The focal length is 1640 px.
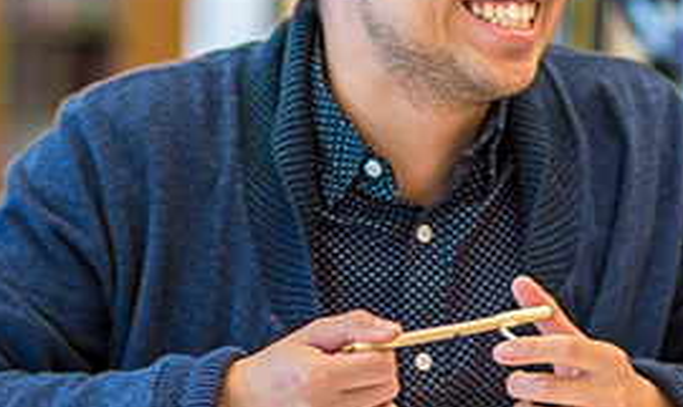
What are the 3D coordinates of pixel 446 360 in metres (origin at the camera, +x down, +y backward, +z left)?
(0.13, -1.41, -0.09)

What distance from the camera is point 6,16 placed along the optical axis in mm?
5186

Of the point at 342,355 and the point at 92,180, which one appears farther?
the point at 92,180

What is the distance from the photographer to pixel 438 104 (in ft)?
4.87

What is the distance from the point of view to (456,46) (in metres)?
1.47

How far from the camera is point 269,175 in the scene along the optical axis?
143 cm

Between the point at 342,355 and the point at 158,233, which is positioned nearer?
the point at 342,355

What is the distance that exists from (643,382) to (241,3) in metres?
7.65

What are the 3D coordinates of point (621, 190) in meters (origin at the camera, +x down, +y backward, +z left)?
(-0.01, -1.50, -0.25)

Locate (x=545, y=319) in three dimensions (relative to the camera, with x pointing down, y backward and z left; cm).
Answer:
(9, -126, -15)

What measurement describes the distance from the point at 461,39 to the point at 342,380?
0.41 meters

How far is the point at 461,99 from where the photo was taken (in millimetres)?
1472

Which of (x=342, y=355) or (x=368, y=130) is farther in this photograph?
(x=368, y=130)

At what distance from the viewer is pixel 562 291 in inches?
57.0

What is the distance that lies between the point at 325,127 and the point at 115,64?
3.92 meters

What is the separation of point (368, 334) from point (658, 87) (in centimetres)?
53

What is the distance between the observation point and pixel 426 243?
1.44 meters

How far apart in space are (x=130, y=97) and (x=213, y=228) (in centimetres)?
15

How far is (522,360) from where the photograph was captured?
46.8 inches

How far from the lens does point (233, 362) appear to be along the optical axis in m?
1.24

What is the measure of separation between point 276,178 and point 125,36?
12.8 feet
